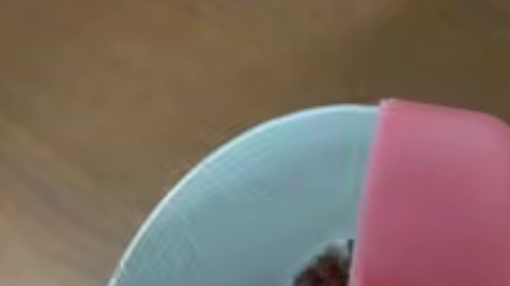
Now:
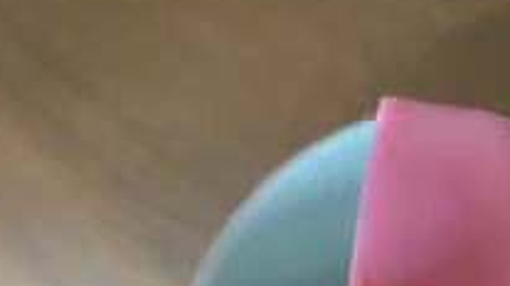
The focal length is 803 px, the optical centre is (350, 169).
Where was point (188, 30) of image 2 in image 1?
[114, 42]
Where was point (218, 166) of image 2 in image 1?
[150, 180]
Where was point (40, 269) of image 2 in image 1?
out of view
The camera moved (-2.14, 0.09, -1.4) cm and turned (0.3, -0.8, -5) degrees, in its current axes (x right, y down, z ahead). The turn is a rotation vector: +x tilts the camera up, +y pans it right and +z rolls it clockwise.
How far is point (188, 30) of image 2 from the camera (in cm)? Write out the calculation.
Match in image 1: (114, 42)
Lens distortion: small
Without the rotation = (114, 42) rotated by (-0.3, 0.8, 5) degrees = (138, 27)
Shift in x = 138 − 188 = -50 px
Pixels from centre = 138 − 350 = -212 px
Depth = (focal length × move right − pixels from centre × move ahead) ÷ shift = (803 × (-2.14) − (-212) × (-1.4)) ÷ (-50) = (-1718.42 − 296.8) ÷ (-50) = -2015.22 ÷ (-50) = 40.3 cm
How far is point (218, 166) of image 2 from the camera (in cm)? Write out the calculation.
Match in image 1: (150, 180)
Lens distortion: small
Without the rotation = (150, 180) rotated by (-0.3, 0.8, 5) degrees = (161, 167)
Shift in x = 161 − 218 = -57 px
Pixels from centre = 161 − 350 = -189 px
Depth = (focal length × move right − pixels from centre × move ahead) ÷ shift = (803 × (-2.14) − (-189) × (-1.4)) ÷ (-57) = (-1718.42 − 264.6) ÷ (-57) = -1983.02 ÷ (-57) = 34.8 cm
